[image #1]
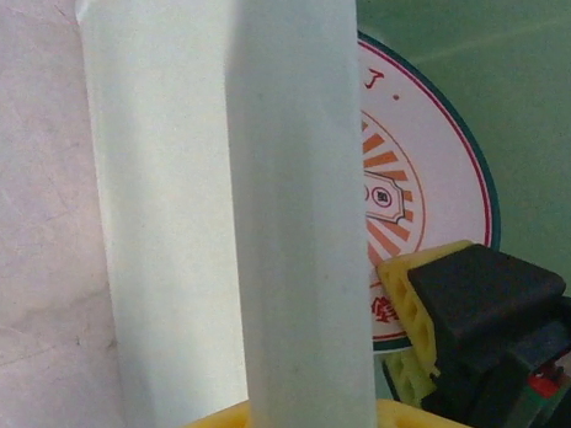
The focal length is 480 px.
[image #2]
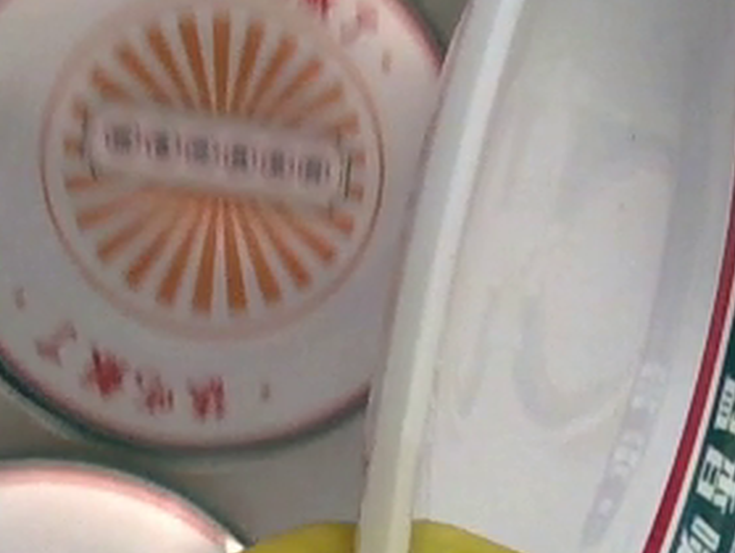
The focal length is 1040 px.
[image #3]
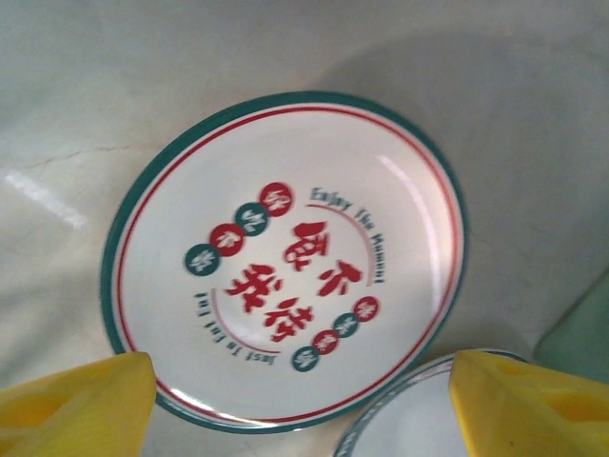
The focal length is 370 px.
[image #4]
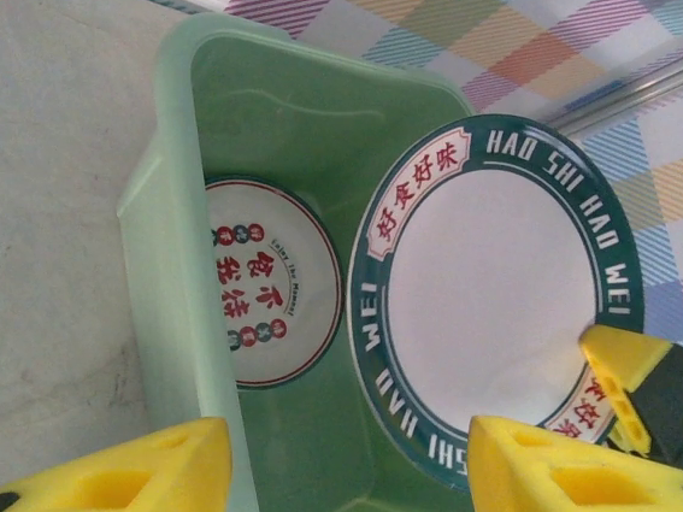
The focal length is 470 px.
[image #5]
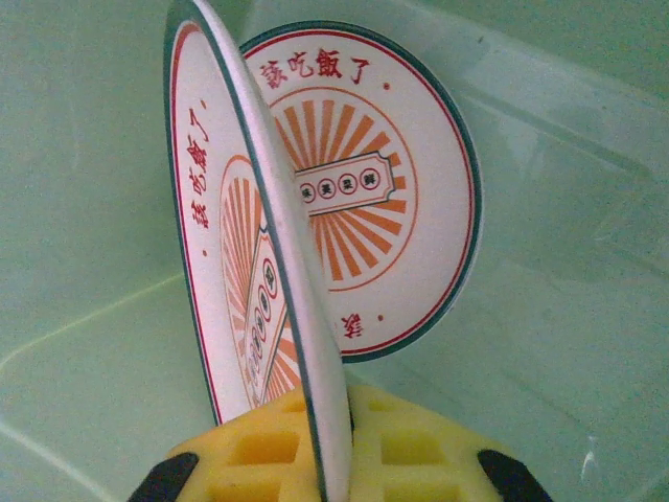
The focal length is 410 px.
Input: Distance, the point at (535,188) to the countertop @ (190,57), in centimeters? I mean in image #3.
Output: approximately 20.3 cm
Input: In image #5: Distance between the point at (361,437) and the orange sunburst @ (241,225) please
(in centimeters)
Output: approximately 9.5 cm
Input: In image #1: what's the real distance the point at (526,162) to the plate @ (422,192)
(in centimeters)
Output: approximately 12.1 cm
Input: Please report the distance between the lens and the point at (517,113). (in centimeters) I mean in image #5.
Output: approximately 18.8 cm
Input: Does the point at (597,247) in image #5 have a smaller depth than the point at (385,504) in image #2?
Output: nope
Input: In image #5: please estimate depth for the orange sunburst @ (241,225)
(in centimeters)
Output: approximately 14.5 cm
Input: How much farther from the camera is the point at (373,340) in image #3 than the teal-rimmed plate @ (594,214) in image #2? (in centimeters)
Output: 4.6 cm
